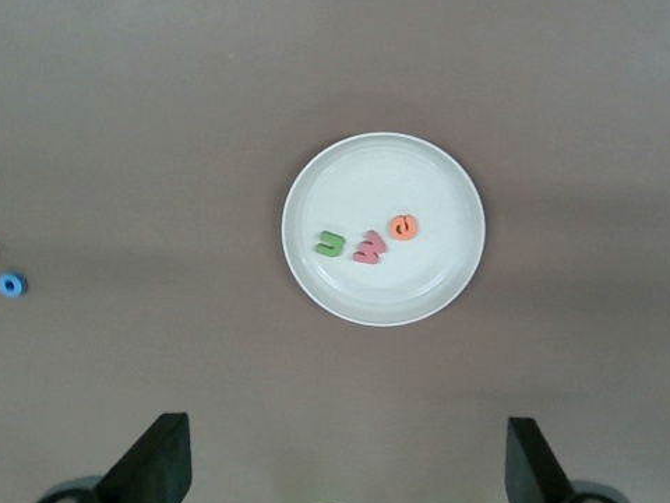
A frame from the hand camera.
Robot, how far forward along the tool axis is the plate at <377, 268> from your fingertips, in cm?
Roughly 39.5 centimeters

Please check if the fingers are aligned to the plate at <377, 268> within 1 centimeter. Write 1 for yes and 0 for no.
0

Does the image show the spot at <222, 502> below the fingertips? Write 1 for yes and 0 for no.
1

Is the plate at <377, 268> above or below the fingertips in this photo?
Above

